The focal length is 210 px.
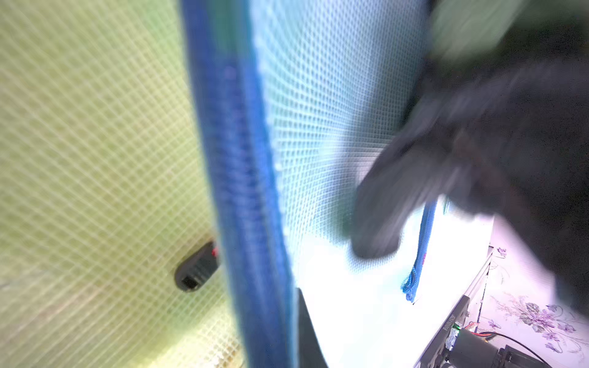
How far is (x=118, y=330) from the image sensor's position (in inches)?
2.89

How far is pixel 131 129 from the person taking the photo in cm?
6.3

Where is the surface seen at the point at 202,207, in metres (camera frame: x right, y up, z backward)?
(-0.036, -0.010, -0.082)

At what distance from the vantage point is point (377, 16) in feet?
0.280

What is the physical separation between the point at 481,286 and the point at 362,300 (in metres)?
0.604

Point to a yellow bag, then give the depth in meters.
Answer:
(96, 159), 0.060 meters

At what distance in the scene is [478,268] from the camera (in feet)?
1.583

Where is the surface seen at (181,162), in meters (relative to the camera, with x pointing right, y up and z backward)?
(-0.039, 0.006, -0.073)

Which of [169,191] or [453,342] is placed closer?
[169,191]

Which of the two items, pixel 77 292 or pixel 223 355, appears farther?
pixel 223 355

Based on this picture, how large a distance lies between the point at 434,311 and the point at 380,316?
193mm

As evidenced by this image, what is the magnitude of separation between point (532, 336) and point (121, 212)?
34.88 inches

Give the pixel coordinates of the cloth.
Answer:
(478, 143)

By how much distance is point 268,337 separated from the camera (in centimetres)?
7.3

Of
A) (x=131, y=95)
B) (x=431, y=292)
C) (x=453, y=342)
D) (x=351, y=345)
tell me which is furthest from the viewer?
(x=453, y=342)

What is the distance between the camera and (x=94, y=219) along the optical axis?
0.063 meters

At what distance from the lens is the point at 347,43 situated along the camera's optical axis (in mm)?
80

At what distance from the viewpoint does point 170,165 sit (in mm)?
72

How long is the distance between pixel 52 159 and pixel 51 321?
0.154 ft
